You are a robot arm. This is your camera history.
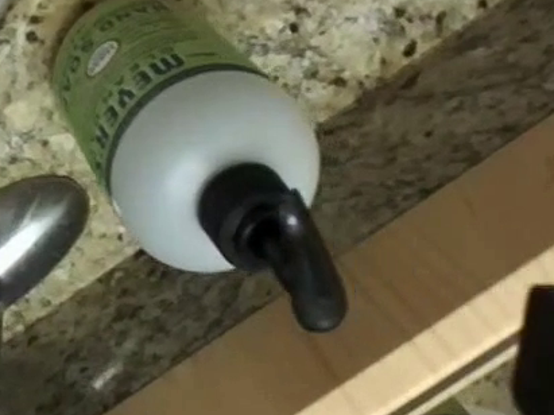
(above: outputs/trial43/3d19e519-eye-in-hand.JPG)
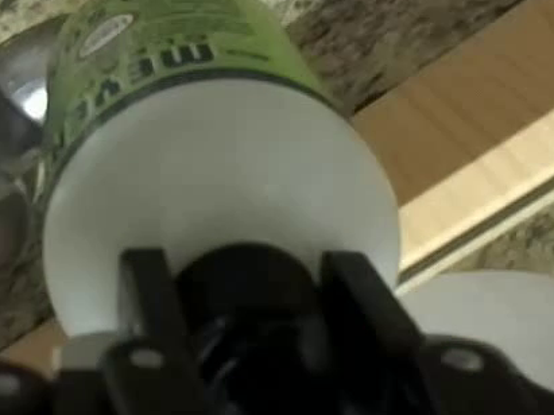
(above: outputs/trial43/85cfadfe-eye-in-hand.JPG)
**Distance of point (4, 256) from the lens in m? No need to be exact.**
0.36

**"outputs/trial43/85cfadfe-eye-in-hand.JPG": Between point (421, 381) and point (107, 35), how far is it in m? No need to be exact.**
0.11

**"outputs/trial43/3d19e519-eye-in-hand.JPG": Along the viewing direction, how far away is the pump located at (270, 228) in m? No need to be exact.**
0.27

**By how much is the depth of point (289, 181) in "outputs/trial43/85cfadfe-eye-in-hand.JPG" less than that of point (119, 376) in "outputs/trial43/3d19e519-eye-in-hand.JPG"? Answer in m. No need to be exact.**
0.22

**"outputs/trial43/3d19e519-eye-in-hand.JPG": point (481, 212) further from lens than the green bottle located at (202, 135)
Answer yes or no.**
yes

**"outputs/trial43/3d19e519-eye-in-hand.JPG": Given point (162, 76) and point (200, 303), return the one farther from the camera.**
point (200, 303)

